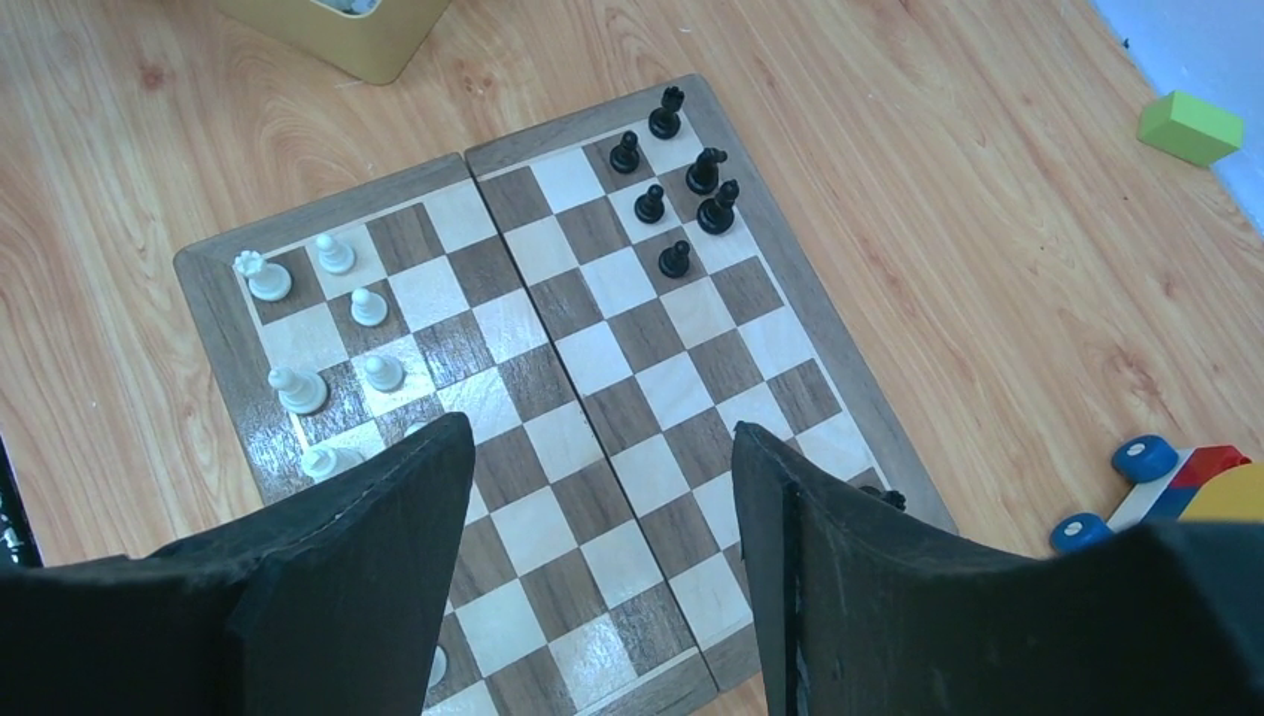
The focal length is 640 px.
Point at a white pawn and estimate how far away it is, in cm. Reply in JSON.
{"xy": [270, 282], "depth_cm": 29.1}
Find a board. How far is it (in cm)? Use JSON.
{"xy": [602, 364], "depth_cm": 31.1}
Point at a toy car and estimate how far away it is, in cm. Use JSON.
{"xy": [1200, 484], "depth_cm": 31.9}
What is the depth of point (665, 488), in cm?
30.0
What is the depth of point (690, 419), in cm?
31.0
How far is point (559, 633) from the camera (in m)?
0.28
